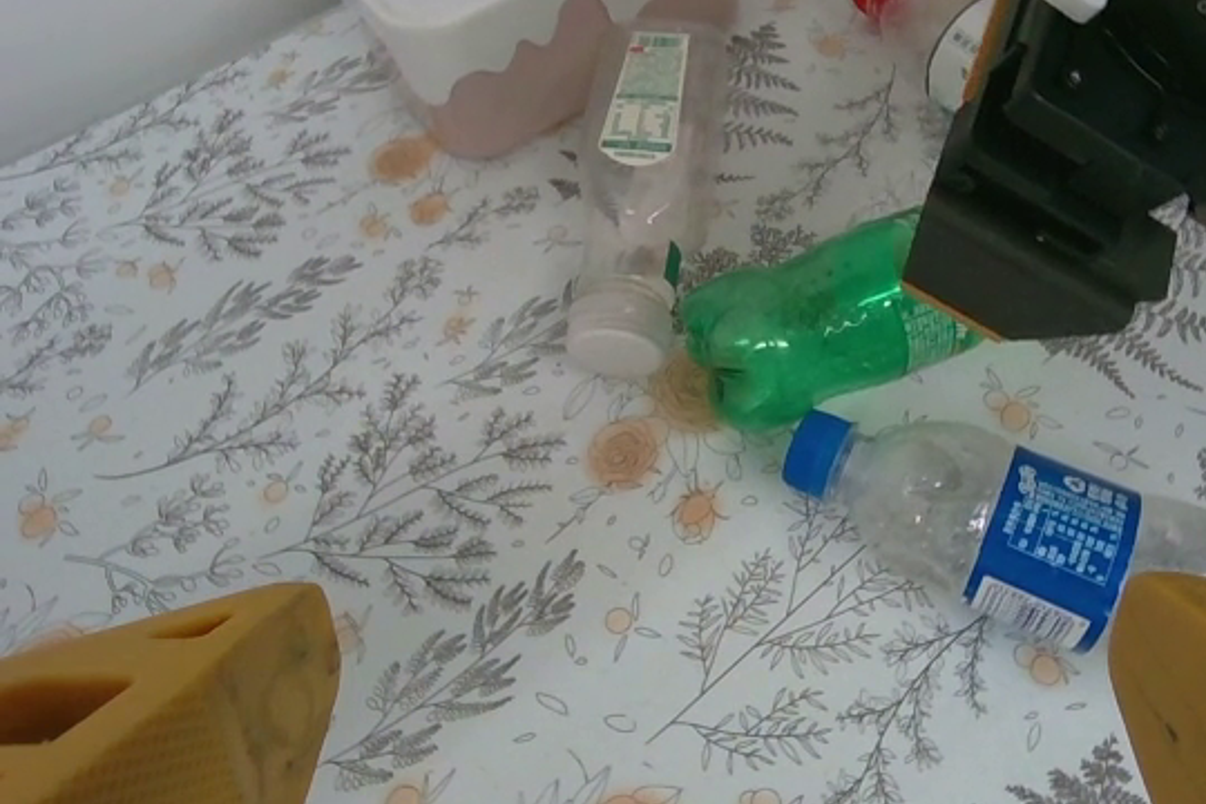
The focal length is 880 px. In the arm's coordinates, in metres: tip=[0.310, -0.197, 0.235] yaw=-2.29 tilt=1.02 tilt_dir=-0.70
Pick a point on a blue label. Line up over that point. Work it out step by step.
Blue label: at (1055, 557)
Spot straight below the gripper: (757, 788)
Gap right in the image ≈ 0.095 m
Gap up in the image ≈ 0.058 m
Image right, in the arm's axes = (cos(yaw), sin(yaw)) = (cos(-2.29), sin(-2.29)) = (-0.659, -0.752)
Image up, in the arm's axes = (-sin(yaw), cos(yaw)) = (0.752, -0.659)
Move = gap right · image right + gap up · image up = 0.095 · (-0.659, -0.752) + 0.058 · (0.752, -0.659) = (-0.019, -0.110) m
Goal = tip + move = (0.310, -0.197) + (-0.019, -0.110) = (0.291, -0.307) m
Distance to move = √((-0.019)² + (-0.110)²) = 0.112 m
Lined up already (within 0.02 m)? 0.112 ≥ 0.02, so no
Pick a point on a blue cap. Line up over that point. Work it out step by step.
Blue cap: at (820, 441)
Spot straight below the gripper: (757, 788)
Gap right in the image ≈ 0.027 m
Gap up in the image ≈ 0.106 m
Image right, in the arm's axes = (cos(yaw), sin(yaw)) = (cos(-2.29), sin(-2.29)) = (-0.659, -0.752)
Image up, in the arm's axes = (-sin(yaw), cos(yaw)) = (0.752, -0.659)
Move = gap right · image right + gap up · image up = 0.027 · (-0.659, -0.752) + 0.106 · (0.752, -0.659) = (0.062, -0.090) m
Goal = tip + move = (0.310, -0.197) + (0.062, -0.090) = (0.372, -0.287) m
Distance to move = √(0.062² + (-0.090)²) = 0.109 m
Lined up already (within 0.02 m)? 0.109 ≥ 0.02, so no
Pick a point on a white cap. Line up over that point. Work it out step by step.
White cap: at (617, 327)
Spot straight below the gripper: (757, 788)
Gap right in the image ≈ -0.047 m
Gap up in the image ≈ 0.153 m
Image right, in the arm's axes = (cos(yaw), sin(yaw)) = (cos(-2.29), sin(-2.29)) = (-0.659, -0.752)
Image up, in the arm's axes = (-sin(yaw), cos(yaw)) = (0.752, -0.659)
Move = gap right · image right + gap up · image up = -0.047 · (-0.659, -0.752) + 0.153 · (0.752, -0.659) = (0.146, -0.065) m
Goal = tip + move = (0.310, -0.197) + (0.146, -0.065) = (0.456, -0.262) m
Distance to move = √(0.146² + (-0.065)²) = 0.160 m
Lined up already (within 0.02 m)? 0.160 ≥ 0.02, so no
